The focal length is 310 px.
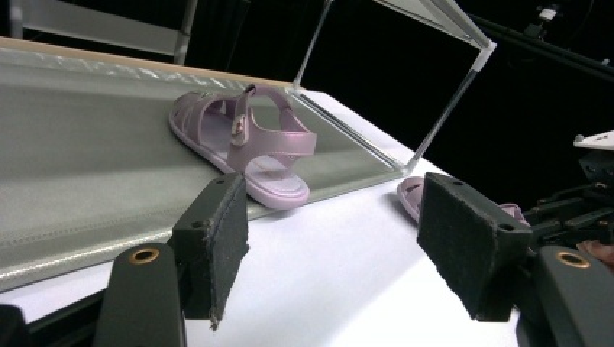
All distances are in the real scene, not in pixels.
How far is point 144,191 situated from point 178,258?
0.166 meters

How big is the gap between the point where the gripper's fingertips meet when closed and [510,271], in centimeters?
5.7

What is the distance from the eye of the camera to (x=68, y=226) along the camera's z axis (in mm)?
169

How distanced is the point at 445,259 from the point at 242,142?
0.176 m

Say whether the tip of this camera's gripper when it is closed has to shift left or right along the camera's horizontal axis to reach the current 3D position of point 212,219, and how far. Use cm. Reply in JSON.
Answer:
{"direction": "left", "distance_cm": 3.2}

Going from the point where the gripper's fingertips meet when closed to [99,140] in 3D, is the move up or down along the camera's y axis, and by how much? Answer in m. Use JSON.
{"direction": "up", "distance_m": 0.031}

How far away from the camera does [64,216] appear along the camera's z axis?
0.174 m

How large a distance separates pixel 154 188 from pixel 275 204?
8.7 centimetres

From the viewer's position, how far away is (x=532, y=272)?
0.213 ft

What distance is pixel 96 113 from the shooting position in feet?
0.885

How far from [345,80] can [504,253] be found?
1.522 m

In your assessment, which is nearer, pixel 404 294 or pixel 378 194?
pixel 404 294

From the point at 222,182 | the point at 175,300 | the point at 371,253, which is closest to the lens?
the point at 175,300

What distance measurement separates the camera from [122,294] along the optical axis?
5.4cm

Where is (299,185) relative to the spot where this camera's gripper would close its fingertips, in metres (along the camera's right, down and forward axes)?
(-0.016, 0.004, 0.146)

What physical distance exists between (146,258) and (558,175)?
1.332m

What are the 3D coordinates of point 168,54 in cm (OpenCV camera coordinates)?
(-80.6, -70.2, 184.0)

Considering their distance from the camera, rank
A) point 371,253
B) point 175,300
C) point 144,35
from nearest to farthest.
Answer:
point 175,300, point 371,253, point 144,35

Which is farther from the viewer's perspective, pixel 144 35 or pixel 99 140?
pixel 144 35

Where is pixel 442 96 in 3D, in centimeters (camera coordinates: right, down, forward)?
(54.1, -30.3, 123.3)

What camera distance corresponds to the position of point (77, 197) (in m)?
0.188

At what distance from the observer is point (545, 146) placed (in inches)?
42.25

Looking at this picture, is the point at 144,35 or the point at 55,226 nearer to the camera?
the point at 55,226

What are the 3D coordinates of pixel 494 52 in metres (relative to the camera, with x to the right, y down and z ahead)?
(0.696, -0.443, 1.145)

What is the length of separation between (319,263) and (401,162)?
0.318 m

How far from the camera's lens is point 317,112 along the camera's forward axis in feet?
1.760

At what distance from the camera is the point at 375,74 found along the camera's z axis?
1406 mm
